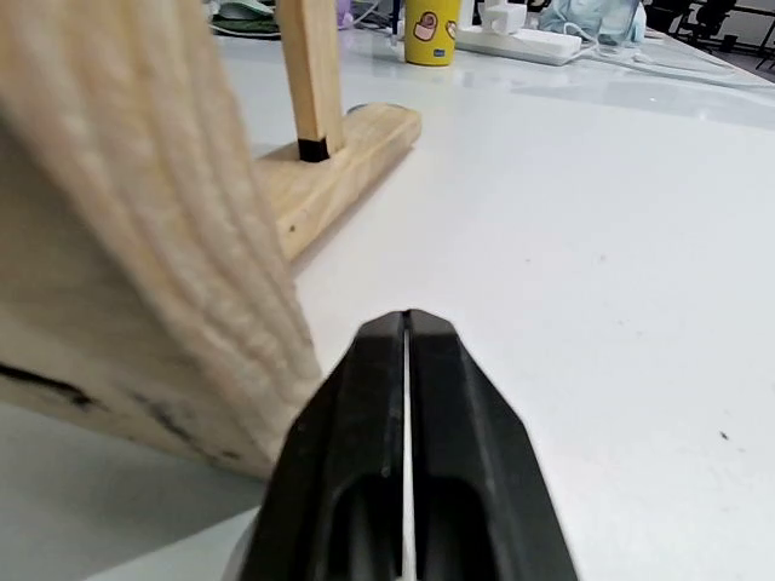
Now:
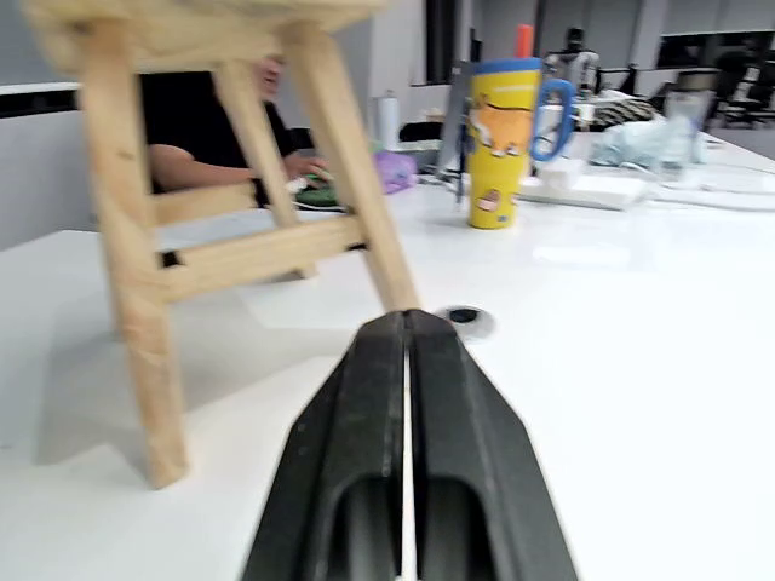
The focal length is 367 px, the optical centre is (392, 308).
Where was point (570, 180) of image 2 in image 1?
[511, 25]
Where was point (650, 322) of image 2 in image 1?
[556, 127]
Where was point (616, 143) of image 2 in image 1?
[562, 9]
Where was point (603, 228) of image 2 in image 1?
[535, 73]
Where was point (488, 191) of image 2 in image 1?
[424, 15]
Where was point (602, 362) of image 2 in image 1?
[506, 146]
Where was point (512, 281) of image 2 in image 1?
[439, 98]
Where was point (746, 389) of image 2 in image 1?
[622, 164]
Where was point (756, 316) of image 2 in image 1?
[647, 130]
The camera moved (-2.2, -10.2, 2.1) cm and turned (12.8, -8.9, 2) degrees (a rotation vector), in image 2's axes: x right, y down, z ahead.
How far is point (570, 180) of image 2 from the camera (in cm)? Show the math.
Same point in image 1: (511, 25)
Lens distortion: small
Without the rotation = (511, 25) rotated by (-12.8, 8.9, -2) degrees = (549, 122)
Parallax in y = 122 − 180 = -58 px
Pixels from centre = 122 − 308 = -186 px
Depth = (focal length × move down − pixels from centre × move ahead) / parallax = (367 × (-10.2) − (-186) × 2.1) / (-58) = (-3743.4 − (-390.6)) / (-58) = -3352.8 / (-58) = 57.8 cm
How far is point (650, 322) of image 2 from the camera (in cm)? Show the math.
Same point in image 1: (556, 127)
Lens distortion: small
Without the rotation = (556, 127) rotated by (-12.8, 8.9, -2) degrees = (607, 204)
Parallax in y = 204 − 322 = -118 px
Pixels from centre = 204 − 308 = -104 px
Depth = (focal length × move down − pixels from centre × move ahead) / parallax = (367 × (-10.2) − (-104) × 2.1) / (-118) = (-3743.4 − (-218.4)) / (-118) = -3525 / (-118) = 29.9 cm
